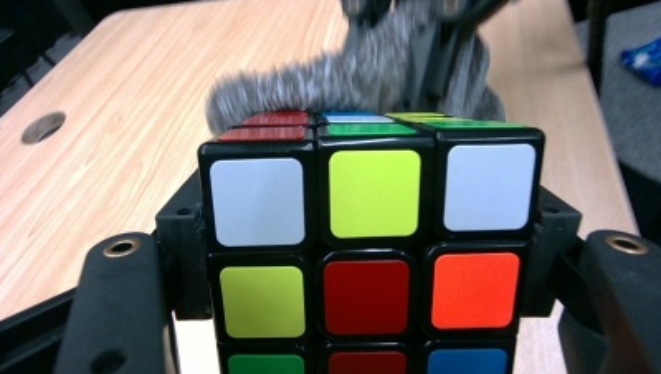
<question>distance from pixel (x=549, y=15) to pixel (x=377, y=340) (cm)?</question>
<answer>37 cm.</answer>
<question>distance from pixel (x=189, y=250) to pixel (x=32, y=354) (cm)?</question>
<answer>3 cm.</answer>
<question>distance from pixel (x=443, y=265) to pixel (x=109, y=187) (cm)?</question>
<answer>31 cm.</answer>
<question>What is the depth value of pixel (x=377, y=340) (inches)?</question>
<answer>3 in.</answer>
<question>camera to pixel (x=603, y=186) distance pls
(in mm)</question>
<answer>213 mm.</answer>
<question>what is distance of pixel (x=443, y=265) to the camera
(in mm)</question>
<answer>72 mm.</answer>
